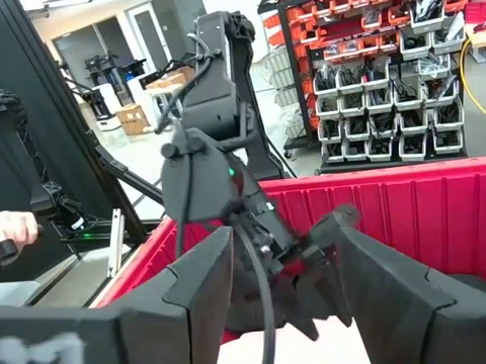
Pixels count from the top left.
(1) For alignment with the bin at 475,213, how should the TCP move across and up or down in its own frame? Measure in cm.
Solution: You'd move 23.8 cm to the right and 10.4 cm down.
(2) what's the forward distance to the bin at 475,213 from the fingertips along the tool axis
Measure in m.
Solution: Roughly 0.234 m ahead of the tips.
